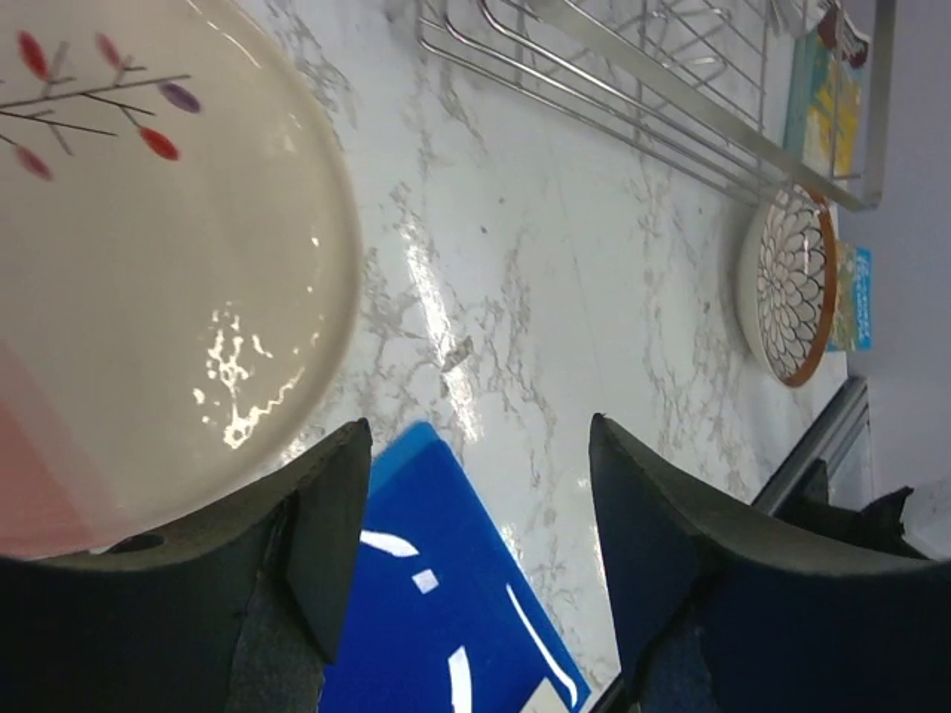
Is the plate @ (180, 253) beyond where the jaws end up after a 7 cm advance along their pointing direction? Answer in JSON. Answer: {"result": true}
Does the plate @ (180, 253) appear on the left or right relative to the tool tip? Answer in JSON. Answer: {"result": "left"}
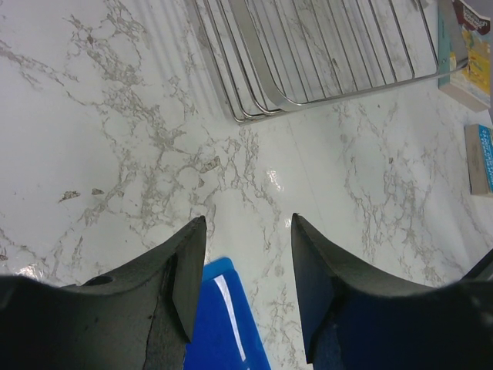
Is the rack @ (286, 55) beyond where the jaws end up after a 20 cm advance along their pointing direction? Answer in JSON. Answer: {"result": true}
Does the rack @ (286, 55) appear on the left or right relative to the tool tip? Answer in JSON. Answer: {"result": "right"}
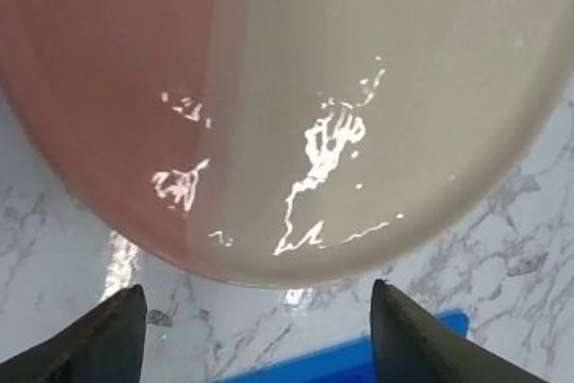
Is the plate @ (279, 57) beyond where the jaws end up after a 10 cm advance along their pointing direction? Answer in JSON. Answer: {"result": false}
